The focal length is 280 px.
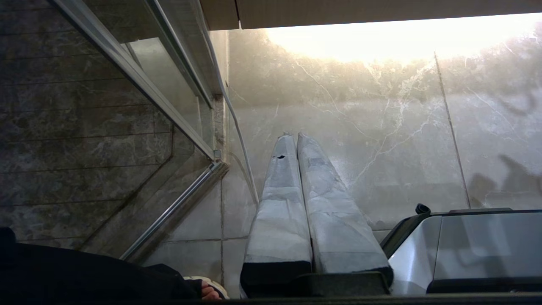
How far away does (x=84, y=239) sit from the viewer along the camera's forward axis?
1.771 feet

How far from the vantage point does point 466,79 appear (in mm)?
656

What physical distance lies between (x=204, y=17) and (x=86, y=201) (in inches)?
17.05

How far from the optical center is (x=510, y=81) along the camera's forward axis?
2.140ft

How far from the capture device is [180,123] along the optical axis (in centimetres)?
38.0

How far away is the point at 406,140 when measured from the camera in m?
0.624

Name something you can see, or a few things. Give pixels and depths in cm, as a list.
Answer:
- floor (339, 105): 65.2 cm

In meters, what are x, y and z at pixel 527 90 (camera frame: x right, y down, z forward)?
(0.627, -0.155, 0.646)

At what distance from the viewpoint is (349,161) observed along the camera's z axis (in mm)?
616

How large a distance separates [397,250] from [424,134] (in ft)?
1.237

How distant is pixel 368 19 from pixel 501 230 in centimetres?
38.4

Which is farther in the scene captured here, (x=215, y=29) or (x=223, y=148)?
(x=223, y=148)

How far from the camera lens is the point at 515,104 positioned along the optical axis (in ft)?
2.091

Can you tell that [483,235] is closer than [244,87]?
Yes

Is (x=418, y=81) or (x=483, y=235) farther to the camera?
(x=418, y=81)

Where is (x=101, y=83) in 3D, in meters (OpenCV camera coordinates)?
(-0.387, -0.167, 0.642)

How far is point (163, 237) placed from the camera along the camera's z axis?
0.560 metres

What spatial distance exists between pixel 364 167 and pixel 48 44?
0.806 metres
